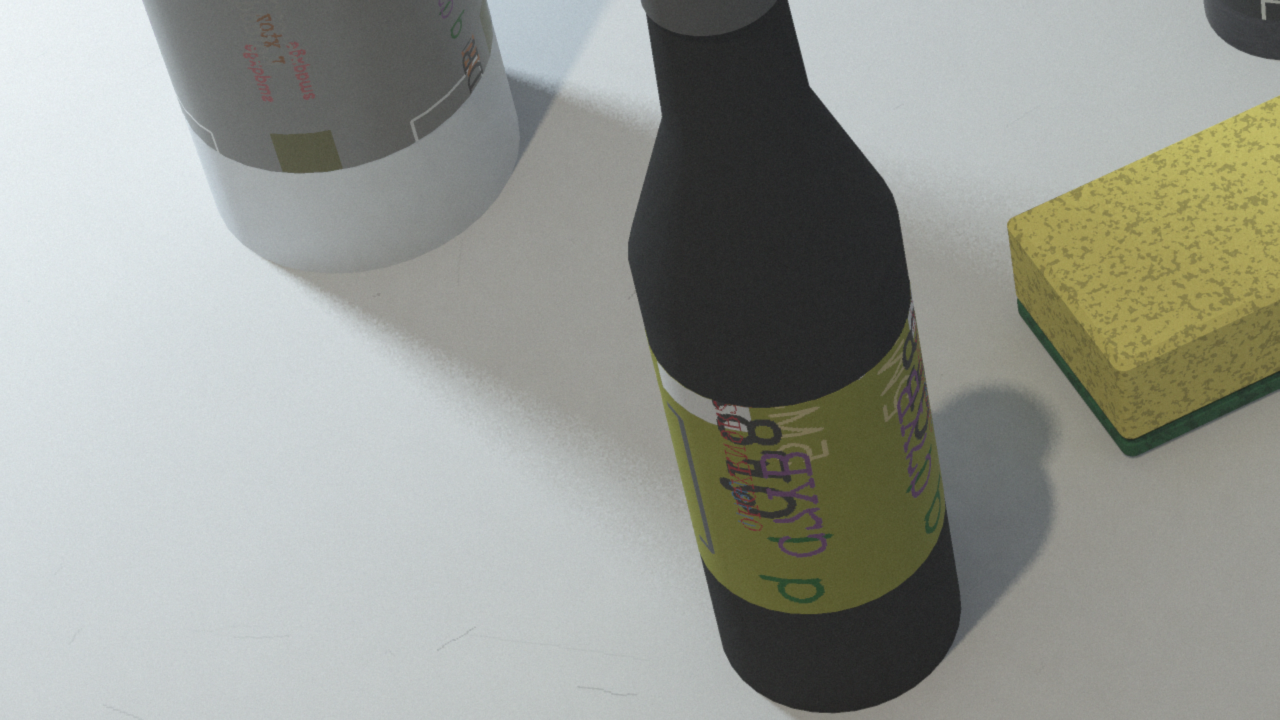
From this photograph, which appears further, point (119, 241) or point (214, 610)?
point (119, 241)

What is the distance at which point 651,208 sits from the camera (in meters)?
0.809

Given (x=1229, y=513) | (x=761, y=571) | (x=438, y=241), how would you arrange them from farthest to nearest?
(x=438, y=241) > (x=1229, y=513) > (x=761, y=571)

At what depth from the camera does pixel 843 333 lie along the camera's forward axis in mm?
813

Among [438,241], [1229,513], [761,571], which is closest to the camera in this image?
[761,571]

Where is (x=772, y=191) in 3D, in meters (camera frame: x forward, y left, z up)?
(0.791, -0.028, 0.035)

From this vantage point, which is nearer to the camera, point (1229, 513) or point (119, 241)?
point (1229, 513)

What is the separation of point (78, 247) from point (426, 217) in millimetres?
104

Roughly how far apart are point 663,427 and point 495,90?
0.113 meters

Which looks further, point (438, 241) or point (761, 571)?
point (438, 241)

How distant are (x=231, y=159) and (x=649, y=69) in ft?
0.418

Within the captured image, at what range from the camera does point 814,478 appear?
843 millimetres

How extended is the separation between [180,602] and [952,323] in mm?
212

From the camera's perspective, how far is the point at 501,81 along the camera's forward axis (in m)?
1.034

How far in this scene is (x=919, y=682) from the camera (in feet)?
2.990

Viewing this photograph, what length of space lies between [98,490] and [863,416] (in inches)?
9.89

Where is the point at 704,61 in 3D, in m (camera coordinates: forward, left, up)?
(0.767, -0.013, 0.061)

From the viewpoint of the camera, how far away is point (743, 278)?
800 millimetres

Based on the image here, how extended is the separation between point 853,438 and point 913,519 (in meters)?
0.042

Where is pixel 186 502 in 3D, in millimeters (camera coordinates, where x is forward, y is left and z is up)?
(987, 118, -37)

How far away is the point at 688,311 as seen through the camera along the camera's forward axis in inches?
31.89

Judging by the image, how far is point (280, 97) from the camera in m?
0.981

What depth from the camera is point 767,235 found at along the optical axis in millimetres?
795
